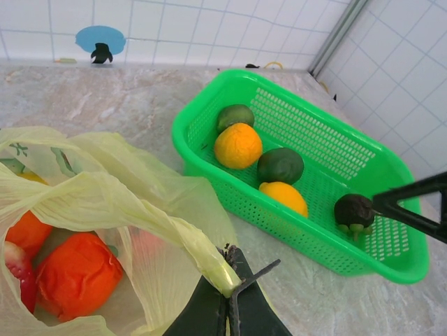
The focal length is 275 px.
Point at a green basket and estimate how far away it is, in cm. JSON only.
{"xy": [391, 269], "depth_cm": 31.4}
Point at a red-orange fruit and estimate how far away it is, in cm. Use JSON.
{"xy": [76, 272], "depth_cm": 23.7}
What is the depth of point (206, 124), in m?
0.441
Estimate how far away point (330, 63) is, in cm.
83.8
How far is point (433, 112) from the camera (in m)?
0.639
